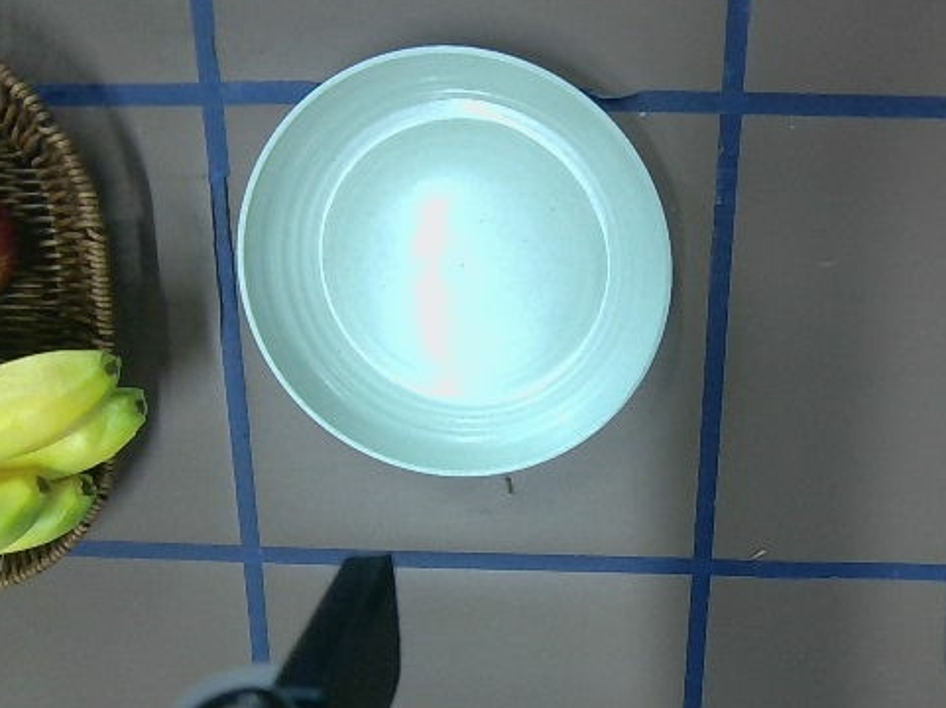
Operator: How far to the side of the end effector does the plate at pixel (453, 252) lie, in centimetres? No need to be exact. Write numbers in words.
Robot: Nine centimetres left
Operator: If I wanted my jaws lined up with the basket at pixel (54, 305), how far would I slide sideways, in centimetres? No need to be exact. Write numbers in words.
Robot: Twenty-eight centimetres left
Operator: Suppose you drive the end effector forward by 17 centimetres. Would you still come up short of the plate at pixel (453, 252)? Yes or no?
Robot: Yes
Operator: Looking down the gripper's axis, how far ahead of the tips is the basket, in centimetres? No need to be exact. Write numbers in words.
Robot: Twenty-eight centimetres
